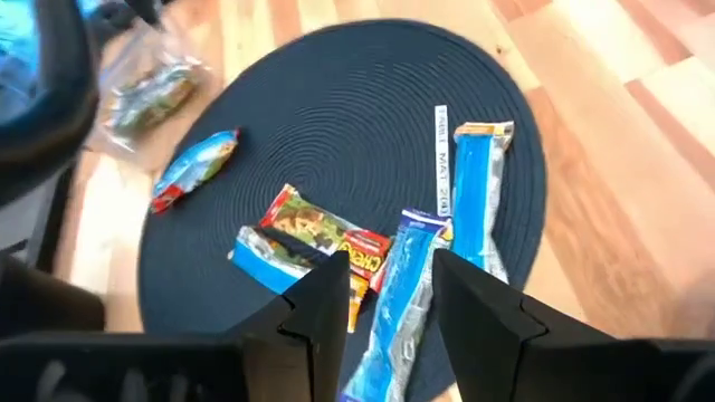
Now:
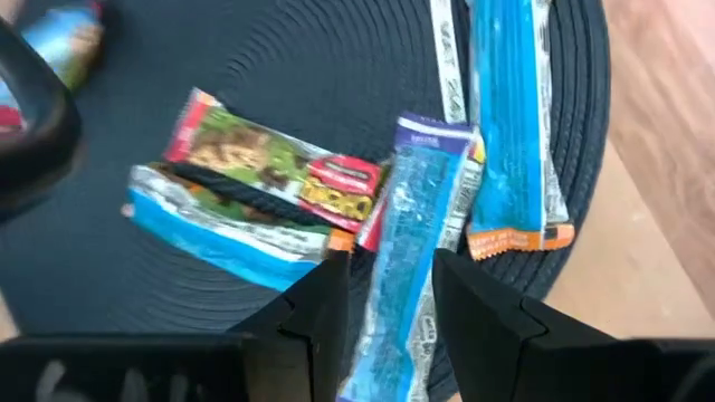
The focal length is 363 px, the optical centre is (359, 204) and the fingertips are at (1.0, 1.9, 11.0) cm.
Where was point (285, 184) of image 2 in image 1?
[329, 245]
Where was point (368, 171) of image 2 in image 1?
[380, 241]
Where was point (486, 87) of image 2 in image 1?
[459, 194]
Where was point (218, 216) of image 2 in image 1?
[285, 261]
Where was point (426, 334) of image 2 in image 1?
[406, 353]
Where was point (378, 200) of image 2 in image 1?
[385, 259]
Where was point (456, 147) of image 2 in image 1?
[433, 229]
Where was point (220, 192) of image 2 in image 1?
[289, 247]
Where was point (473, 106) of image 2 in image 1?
[452, 205]
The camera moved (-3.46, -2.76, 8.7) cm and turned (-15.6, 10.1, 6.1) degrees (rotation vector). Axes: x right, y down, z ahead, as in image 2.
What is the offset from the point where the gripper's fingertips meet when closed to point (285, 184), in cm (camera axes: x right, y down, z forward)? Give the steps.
Match in image 1: (329, 245)
Lens distortion: small
With the camera's turn undone = (329, 245) rotated by (15.6, -10.1, -6.1) degrees = (262, 152)
Parallax in y = 152 − 184 = -32 px
Pixels from centre = 152 − 204 = -52 px
Depth = (focal length × move down − pixels from centre × move ahead) / parallax = (363 × (-2.76) − (-52) × 8.7) / (-32) = (-1001.88 − (-452.4)) / (-32) = -549.48 / (-32) = 17.2 cm
Right of the camera = (x − centre x) × depth / focal length = (285 − 359) × 17.2 / 363 = -3.5 cm
Down from the camera = (y − centre y) × depth / focal length = (184 − 204) × 17.2 / 363 = -0.9 cm
From the fingertips = (right, down, depth) − fingertips = (-3.5, -0.9, 17.2) − (1.0, 1.9, 11.0) = (-4.5, -2.8, 6.2) cm
Is that point where the fingertips would close? no
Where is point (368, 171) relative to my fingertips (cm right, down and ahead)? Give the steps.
Match in image 1: (380, 241)
Lens distortion: small
With the camera's turn undone = (380, 241) rotated by (15.6, -10.1, -6.1) degrees = (314, 142)
Parallax in x = 314 − 368 = -54 px
Pixels from centre = 314 − 359 = -45 px
Depth = (focal length × move right − pixels from centre × move ahead) / parallax = (363 × (-3.46) − (-45) × 8.7) / (-54) = (-1255.98 − (-391.5)) / (-54) = -864.48 / (-54) = 16.0 cm
Right of the camera = (x − centre x) × depth / focal length = (368 − 359) × 16.0 / 363 = 0.4 cm
Down from the camera = (y − centre y) × depth / focal length = (171 − 204) × 16.0 / 363 = -1.5 cm
From the fingertips = (right, down, depth) − fingertips = (0.4, -1.5, 16.0) − (1.0, 1.9, 11.0) = (-0.6, -3.4, 5.0) cm
Is that point where the fingertips would close? no
